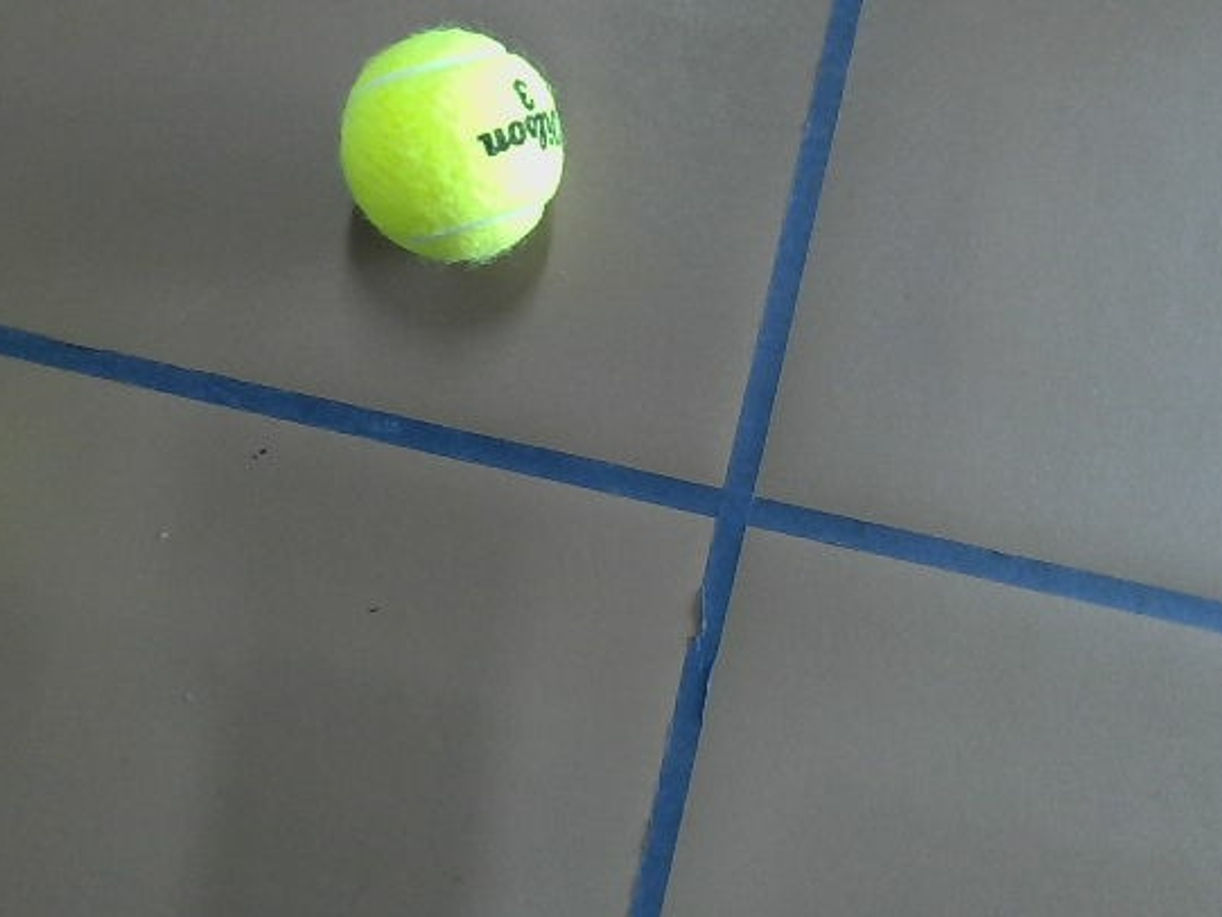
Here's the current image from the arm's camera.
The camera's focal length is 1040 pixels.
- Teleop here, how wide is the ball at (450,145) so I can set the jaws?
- 0.066 m
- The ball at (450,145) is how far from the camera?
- 0.293 m
